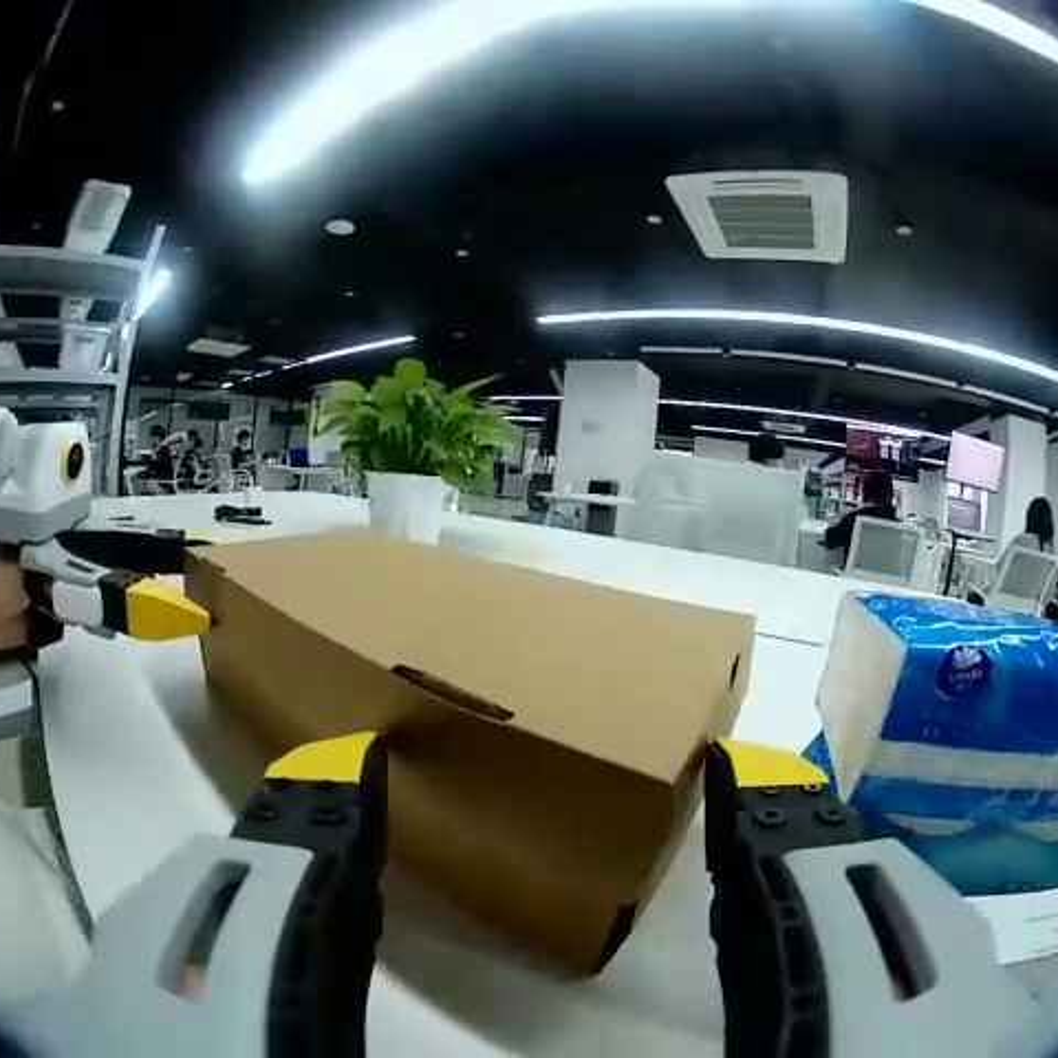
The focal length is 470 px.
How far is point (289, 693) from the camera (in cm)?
15.4
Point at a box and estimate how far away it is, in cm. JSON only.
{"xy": [549, 706], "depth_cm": 10.3}
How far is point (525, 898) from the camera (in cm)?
9.8
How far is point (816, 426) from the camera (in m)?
4.741
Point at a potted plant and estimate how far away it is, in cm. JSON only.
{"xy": [417, 435], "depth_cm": 75.8}
